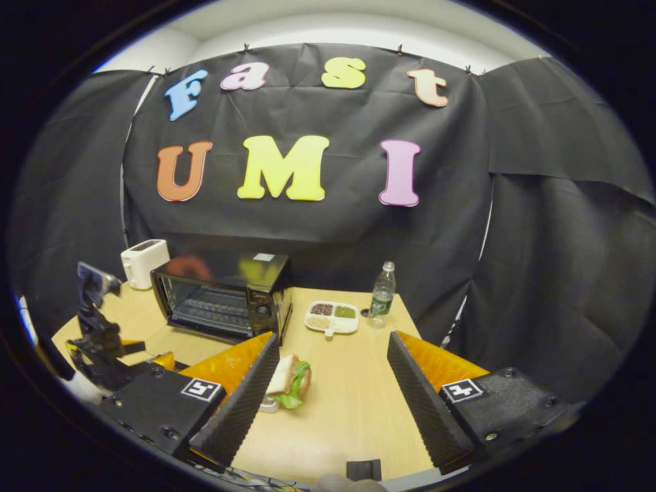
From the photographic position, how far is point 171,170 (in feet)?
2.48

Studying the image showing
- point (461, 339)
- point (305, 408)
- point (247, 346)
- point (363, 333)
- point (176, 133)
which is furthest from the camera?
point (461, 339)

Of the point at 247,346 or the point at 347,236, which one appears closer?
the point at 247,346

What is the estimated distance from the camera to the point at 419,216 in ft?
2.65

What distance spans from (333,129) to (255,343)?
861 millimetres

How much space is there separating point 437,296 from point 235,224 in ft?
3.09

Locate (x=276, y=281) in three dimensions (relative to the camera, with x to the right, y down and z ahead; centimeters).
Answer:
(-11.9, 9.3, 48.7)

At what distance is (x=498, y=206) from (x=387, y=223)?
0.52 metres

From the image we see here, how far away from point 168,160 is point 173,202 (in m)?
0.24

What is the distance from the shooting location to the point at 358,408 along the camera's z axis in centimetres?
30.4

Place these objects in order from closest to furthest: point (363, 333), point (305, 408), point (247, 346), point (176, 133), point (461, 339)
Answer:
point (247, 346) → point (305, 408) → point (363, 333) → point (176, 133) → point (461, 339)

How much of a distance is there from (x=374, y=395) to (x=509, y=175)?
0.98 metres

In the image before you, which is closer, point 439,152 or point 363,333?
point 363,333

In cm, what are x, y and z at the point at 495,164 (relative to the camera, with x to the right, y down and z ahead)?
(73.0, -41.2, 67.7)

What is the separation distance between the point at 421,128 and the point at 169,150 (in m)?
1.13

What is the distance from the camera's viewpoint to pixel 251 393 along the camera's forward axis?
0.08 m

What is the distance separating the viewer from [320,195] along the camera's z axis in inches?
31.89

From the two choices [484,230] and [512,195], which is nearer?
[512,195]

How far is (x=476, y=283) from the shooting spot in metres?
0.82

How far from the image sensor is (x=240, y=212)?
2.671ft

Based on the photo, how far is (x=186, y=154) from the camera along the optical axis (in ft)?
2.43

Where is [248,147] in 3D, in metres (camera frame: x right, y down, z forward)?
(-0.322, -0.452, 0.757)

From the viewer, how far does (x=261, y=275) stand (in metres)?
0.51
